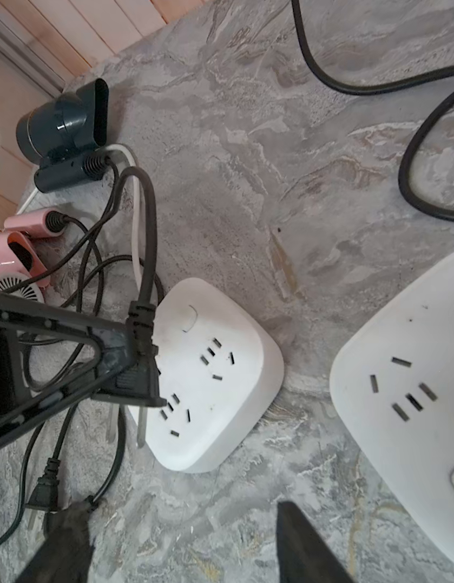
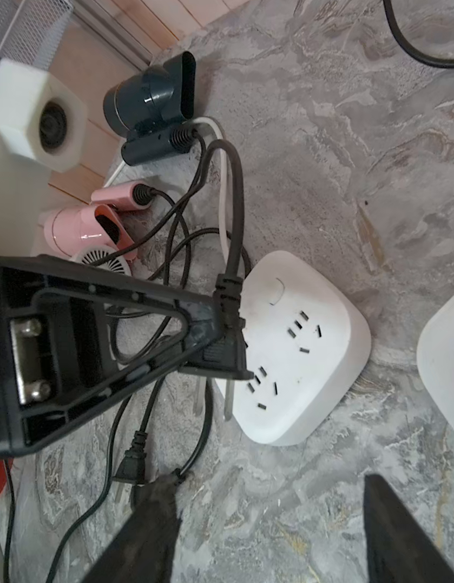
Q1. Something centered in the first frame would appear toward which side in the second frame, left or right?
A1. Right.

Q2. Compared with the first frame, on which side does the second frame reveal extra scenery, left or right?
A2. Left.

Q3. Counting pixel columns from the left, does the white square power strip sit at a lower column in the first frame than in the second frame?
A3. Yes.

